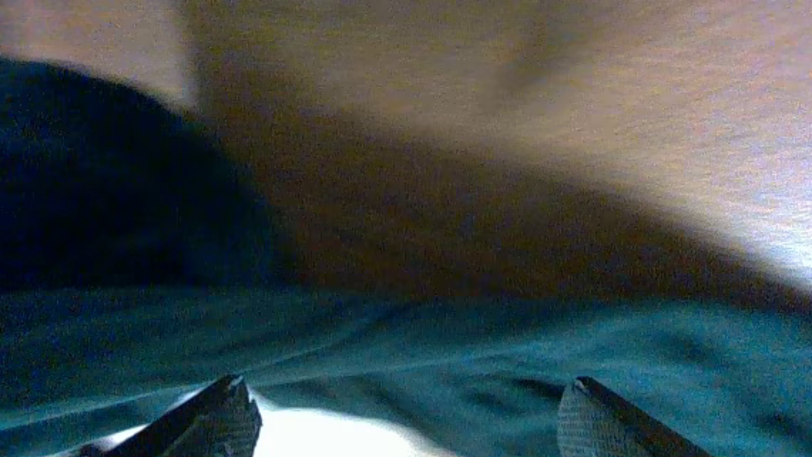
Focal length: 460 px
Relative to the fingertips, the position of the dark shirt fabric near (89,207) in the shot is higher.
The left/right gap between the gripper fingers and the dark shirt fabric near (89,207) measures 15.4 centimeters left.
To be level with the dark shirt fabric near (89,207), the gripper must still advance 13.8 centimeters.
